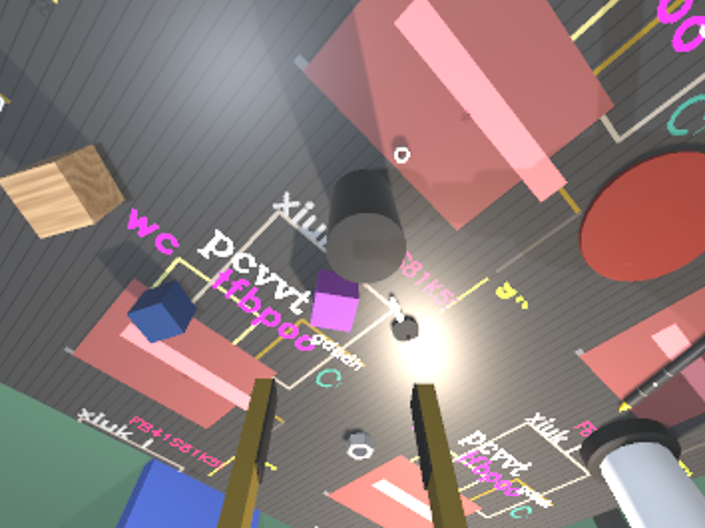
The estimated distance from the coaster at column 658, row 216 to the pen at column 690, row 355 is 153 millimetres.
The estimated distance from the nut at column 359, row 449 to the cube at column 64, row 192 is 370 millimetres.
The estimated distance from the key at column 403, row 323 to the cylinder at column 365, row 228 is 151 millimetres.
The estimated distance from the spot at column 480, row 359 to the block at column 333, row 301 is 166 millimetres.
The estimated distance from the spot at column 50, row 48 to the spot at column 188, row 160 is 100 millimetres.
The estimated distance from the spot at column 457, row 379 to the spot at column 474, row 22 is 296 millimetres.
